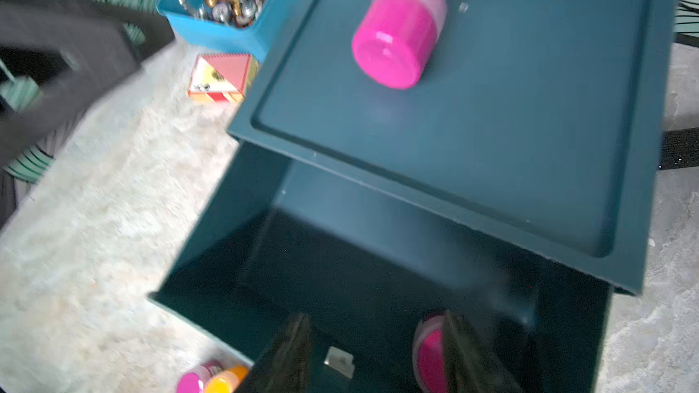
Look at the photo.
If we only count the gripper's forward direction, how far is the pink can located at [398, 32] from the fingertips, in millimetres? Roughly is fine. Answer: 67mm
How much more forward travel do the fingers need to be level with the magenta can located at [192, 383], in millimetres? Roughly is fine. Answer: 101mm
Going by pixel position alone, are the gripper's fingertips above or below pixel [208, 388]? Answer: above
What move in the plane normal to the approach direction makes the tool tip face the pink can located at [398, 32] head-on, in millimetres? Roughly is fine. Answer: right 11mm, up 84mm
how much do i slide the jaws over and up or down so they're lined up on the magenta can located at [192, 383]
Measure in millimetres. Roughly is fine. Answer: left 186mm, down 225mm
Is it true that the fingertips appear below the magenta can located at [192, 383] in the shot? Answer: no
